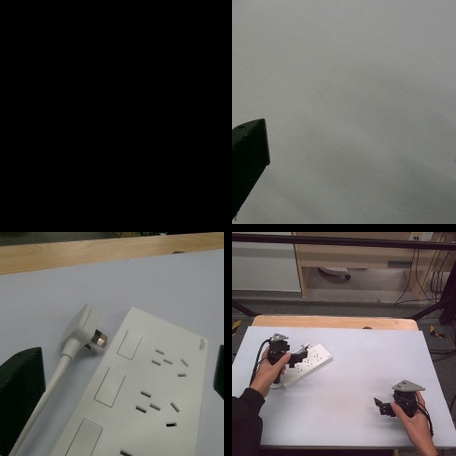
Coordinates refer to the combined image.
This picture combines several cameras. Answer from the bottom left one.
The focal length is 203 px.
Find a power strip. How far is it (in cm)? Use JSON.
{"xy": [153, 390], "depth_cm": 15.5}
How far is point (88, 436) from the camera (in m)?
0.126
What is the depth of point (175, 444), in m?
0.134
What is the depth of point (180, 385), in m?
0.162
